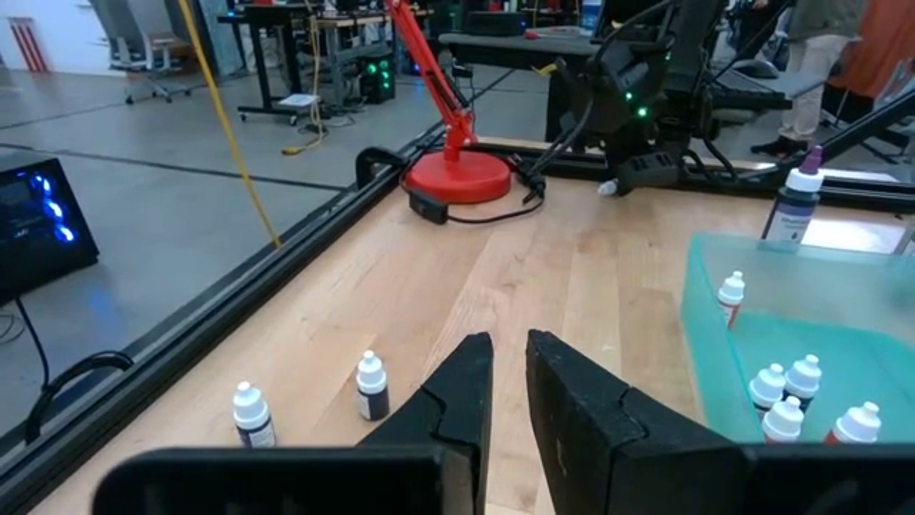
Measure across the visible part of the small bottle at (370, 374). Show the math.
Actual span ≈ 4.4 cm
Endpoints: (369, 350), (374, 419)
Span in the image = √((374 − 369)² + (419 − 350)²) = 69 px
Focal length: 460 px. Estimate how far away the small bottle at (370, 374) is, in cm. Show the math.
Depth = focal length × actual span ÷ span in the image = 460 × 4.4 ÷ 69 = 29.3 cm
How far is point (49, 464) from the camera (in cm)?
24.5
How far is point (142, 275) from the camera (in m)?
1.999
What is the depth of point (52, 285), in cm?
192.8
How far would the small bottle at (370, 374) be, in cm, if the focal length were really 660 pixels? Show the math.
Depth = focal length × actual span ÷ span in the image = 660 × 4.4 ÷ 69 = 42.1 cm
